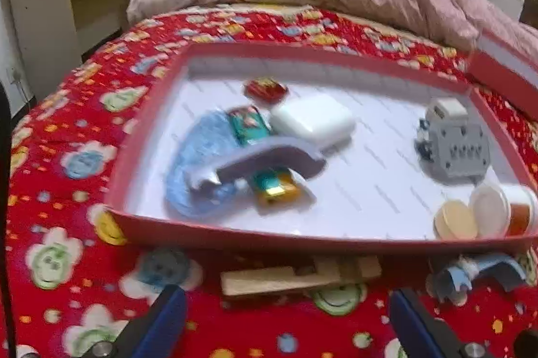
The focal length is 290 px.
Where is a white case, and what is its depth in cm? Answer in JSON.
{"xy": [313, 120], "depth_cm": 17.4}
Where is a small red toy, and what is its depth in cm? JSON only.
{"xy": [266, 89], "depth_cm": 20.3}
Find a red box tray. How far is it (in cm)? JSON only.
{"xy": [143, 115], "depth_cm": 14.8}
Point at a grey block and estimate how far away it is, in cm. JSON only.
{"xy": [457, 151], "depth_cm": 18.2}
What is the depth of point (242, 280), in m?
0.126
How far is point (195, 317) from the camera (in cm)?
12.4
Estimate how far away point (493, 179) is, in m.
0.202
